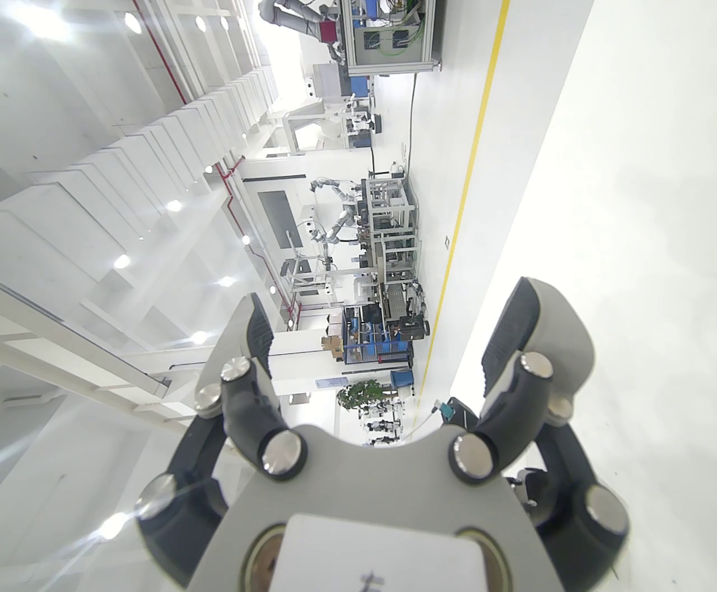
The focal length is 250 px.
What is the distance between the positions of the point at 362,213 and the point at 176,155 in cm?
326.2

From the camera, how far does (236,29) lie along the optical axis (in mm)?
5567

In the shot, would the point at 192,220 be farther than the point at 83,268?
Yes

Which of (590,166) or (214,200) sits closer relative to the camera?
(590,166)

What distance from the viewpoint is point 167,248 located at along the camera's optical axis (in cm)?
462.6

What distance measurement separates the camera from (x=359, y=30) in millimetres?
2301

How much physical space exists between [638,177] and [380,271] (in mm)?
4365

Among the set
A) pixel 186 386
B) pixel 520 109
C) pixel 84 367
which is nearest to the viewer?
pixel 520 109

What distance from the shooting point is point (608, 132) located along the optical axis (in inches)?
8.98

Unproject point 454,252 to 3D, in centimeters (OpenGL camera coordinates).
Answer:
(79.0, 26.0, -266.7)

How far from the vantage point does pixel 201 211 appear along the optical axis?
5149mm

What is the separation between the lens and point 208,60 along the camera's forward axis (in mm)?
5119

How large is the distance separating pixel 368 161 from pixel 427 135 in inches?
139.84

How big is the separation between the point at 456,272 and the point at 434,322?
122.6 cm

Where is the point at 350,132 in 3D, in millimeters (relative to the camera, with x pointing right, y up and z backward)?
(-763, 3717, -6375)

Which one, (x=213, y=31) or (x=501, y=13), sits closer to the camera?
(x=501, y=13)

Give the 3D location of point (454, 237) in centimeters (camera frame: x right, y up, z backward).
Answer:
(77.4, 41.0, -259.4)

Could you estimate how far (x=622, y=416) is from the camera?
0.234 metres

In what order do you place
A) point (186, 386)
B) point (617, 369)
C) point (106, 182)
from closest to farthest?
point (617, 369) < point (106, 182) < point (186, 386)

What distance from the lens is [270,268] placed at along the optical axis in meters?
7.303

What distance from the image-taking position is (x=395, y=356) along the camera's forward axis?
5.755 m

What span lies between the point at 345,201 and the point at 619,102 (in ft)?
14.761

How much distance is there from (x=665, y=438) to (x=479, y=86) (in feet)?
7.537
